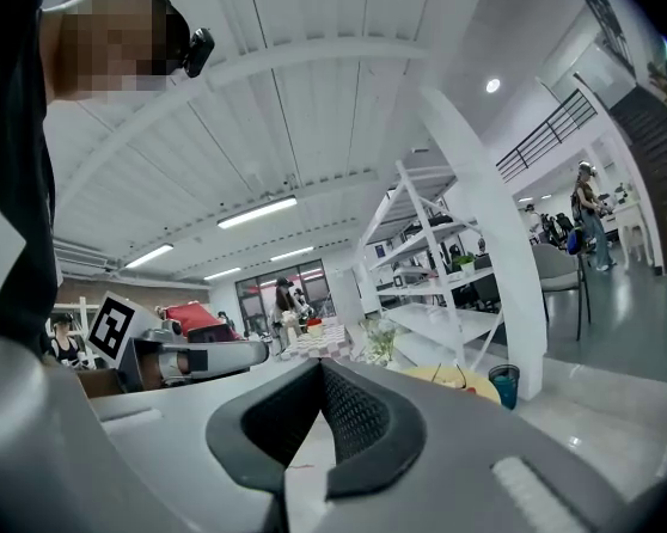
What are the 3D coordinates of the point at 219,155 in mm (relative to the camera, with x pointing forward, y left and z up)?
(1520, 1190, 1175)

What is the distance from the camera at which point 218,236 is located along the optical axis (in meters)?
3.09

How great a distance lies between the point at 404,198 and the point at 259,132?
1542 mm

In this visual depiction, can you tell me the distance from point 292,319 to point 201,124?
6.583ft

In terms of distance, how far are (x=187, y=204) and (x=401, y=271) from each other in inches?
115.99

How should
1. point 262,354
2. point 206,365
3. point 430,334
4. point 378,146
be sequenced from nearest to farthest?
point 206,365, point 262,354, point 430,334, point 378,146

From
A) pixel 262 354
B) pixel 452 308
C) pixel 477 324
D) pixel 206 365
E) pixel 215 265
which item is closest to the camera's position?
pixel 206 365

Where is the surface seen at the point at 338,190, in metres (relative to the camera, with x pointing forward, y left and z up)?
(2.636, -0.089, 1.160)

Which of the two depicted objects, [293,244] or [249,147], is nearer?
[249,147]

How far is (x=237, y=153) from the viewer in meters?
1.58

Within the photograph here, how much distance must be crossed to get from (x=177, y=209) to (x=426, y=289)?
3.15m

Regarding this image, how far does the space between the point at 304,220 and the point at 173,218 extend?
2393 mm

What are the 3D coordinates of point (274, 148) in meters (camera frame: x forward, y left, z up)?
(1.713, 0.636, 1.298)

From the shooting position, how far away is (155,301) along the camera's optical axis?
11.048 ft

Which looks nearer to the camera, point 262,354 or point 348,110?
point 262,354

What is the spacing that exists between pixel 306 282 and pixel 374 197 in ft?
8.62

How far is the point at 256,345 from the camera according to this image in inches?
6.32

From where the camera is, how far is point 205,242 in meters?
3.11

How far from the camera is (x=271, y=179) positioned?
7.207ft

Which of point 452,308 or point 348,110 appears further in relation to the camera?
point 348,110

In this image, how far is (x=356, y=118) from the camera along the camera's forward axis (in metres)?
1.61

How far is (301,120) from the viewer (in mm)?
1464

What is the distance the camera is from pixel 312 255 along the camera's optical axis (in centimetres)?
463.7
